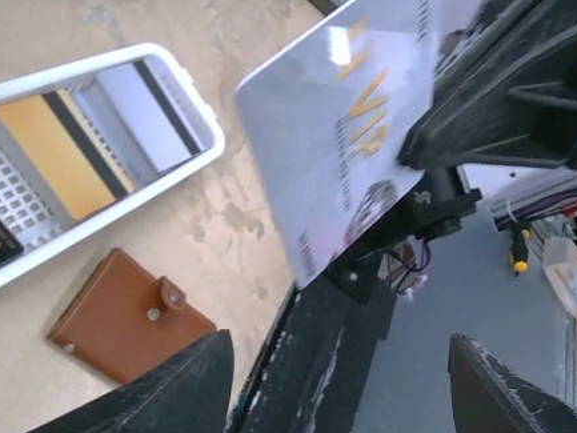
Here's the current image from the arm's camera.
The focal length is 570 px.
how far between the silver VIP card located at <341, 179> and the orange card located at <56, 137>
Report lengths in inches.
Approximately 12.9 in

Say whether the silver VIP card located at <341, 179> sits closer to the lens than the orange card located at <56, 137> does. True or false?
True

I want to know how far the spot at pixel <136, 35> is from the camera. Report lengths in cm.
Approximately 54.4 cm

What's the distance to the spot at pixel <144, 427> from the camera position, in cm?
Approximately 9.0 cm

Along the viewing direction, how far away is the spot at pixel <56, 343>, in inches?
Approximately 15.4 in

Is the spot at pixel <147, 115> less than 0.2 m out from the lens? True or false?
False

